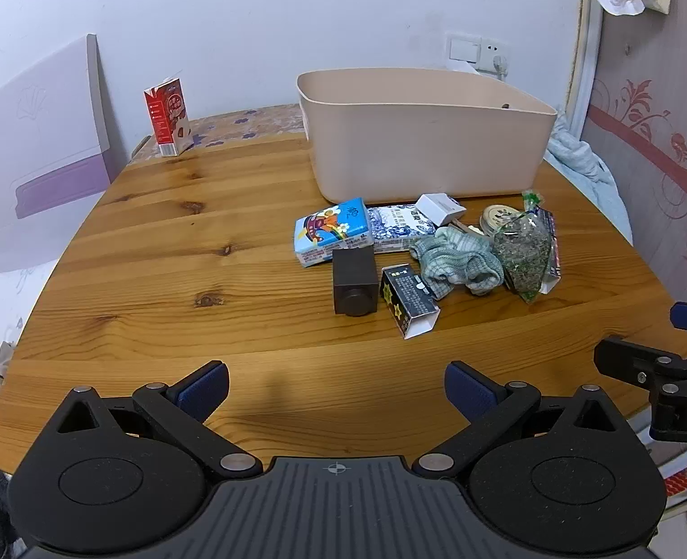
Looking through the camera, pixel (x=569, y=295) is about 26.1 cm away.
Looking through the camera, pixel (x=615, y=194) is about 56.2 cm away.
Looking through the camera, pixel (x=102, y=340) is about 23.6 cm away.
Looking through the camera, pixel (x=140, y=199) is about 40.1 cm away.
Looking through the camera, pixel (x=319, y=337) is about 24.1 cm away.
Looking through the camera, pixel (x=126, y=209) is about 38.6 cm away.
